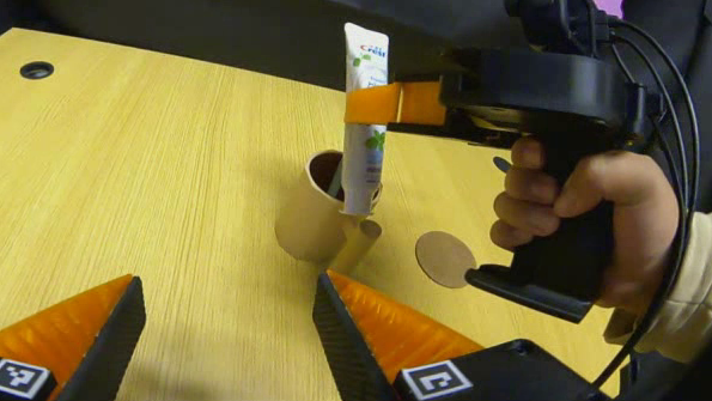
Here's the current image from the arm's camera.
Looking at this photo, would you say the tan cup located at <306, 224> is nearer to the camera than the round brown coaster located at <444, 259>?
Answer: Yes.
Looking at this photo, would you say point <395, 362> is nearer to the camera than the wooden desk located at <49, 206>?
Answer: Yes.
Looking at this photo, would you say point <336, 351> is nearer to the camera than point <110, 150>?
Answer: Yes.
Looking at this photo, would you say point <367, 380> is nearer to the camera than point <487, 228>?
Answer: Yes.
Looking at this photo, would you say point <59, 291> is nearer to the camera than point <281, 322>?
Answer: Yes.
Between the wooden desk located at <49, 206> and the round brown coaster located at <444, 259>, how far is it? Give it in meters.
Answer: 0.437 metres.
What's the distance between the tan cup located at <306, 224> and point <59, 291>? Give it in meters.
Answer: 0.225 metres.
